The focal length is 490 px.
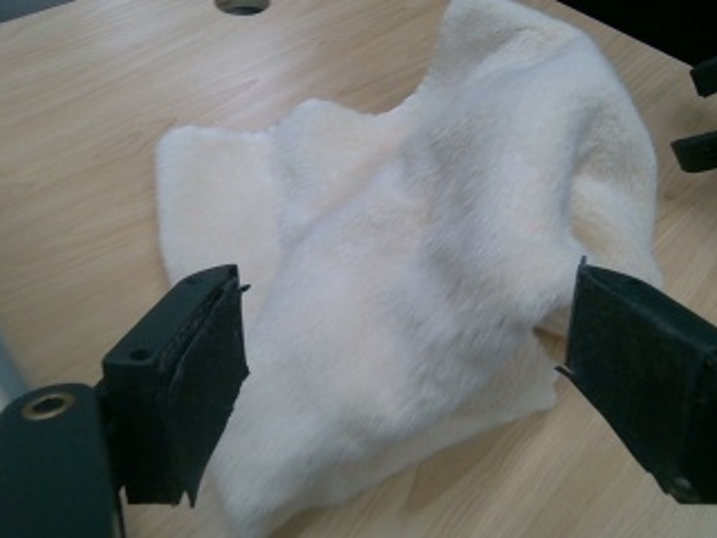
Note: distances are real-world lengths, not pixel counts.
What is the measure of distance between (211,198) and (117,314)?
0.091 meters

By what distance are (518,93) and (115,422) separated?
0.706 feet

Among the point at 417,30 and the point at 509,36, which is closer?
the point at 509,36

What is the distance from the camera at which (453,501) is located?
0.211 metres

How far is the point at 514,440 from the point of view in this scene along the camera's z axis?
229 mm

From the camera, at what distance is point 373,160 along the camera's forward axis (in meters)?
0.321

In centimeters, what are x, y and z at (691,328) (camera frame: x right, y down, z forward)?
(4.9, 0.9, 7.2)

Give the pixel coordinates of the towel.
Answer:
[442, 245]

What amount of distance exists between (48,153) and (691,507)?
0.405 metres

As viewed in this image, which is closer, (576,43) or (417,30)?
(576,43)

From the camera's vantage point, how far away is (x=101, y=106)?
0.340 metres

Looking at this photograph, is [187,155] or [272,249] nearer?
[272,249]

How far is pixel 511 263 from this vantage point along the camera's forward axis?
0.614ft

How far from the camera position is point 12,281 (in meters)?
0.255

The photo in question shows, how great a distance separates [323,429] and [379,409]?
0.078 ft

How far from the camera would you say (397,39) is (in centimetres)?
42.3

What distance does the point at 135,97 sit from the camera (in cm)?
34.9

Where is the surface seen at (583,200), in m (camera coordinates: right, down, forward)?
(0.108, -0.033, 0.233)
